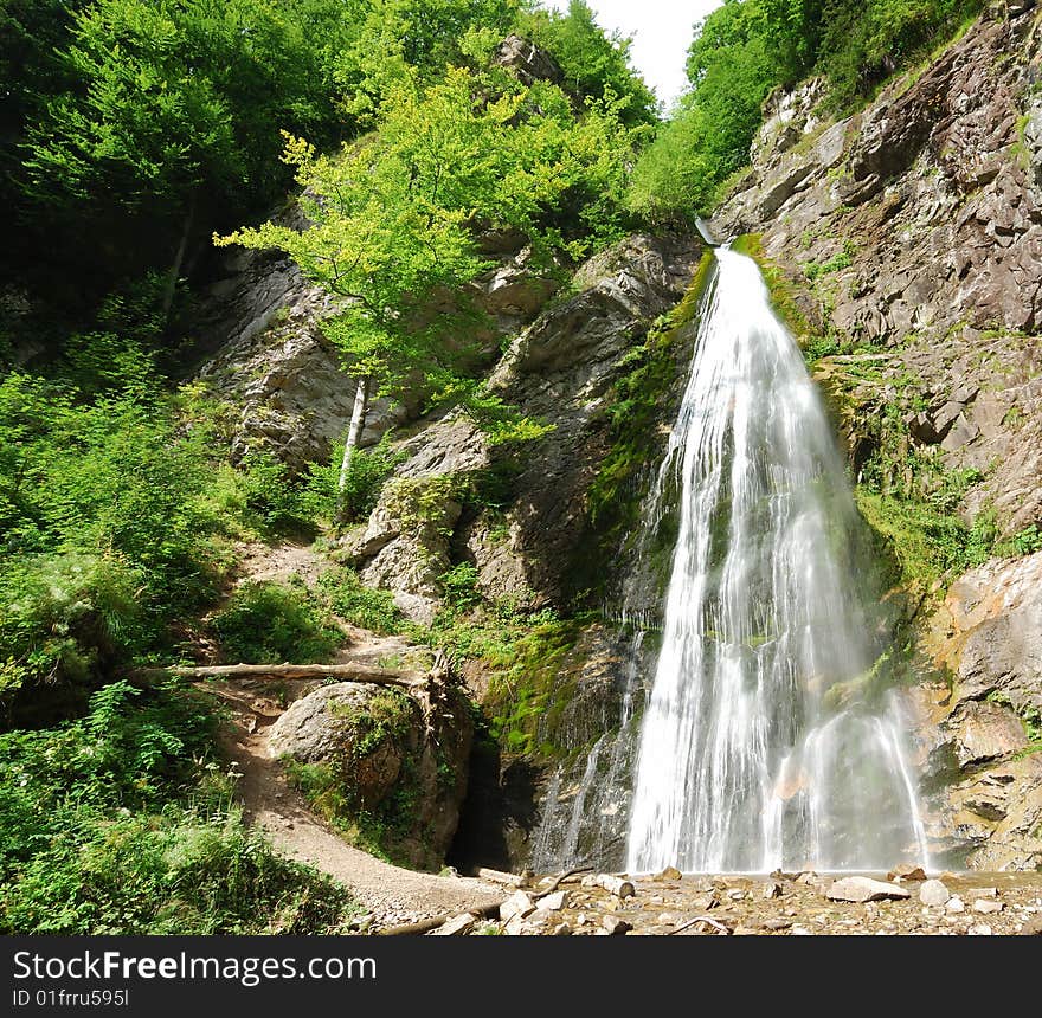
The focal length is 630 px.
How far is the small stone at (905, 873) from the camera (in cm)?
542.6
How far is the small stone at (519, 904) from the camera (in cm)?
475.0
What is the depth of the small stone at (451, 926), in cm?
427.3
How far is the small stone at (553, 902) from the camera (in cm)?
487.9
